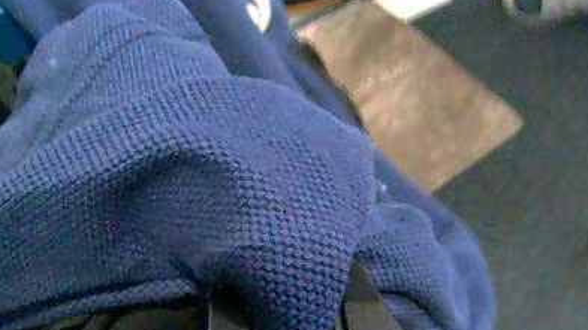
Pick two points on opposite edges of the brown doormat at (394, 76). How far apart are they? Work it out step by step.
True size: about 34.7 cm
Edge pixels: (331, 14), (478, 160)
Size in pixels = sqrt((478 - 331)^2 + (160 - 14)^2) = 207 px
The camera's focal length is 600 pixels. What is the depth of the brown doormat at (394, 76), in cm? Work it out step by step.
Distance = focal length * true size / size in pixels = 600 * 34.7 / 207 = 100.6 cm
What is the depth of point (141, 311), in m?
0.104
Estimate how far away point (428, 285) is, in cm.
11.6
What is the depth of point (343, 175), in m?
0.089
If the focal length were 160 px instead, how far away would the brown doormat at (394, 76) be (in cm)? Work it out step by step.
Distance = focal length * true size / size in pixels = 160 * 34.7 / 207 = 26.8 cm
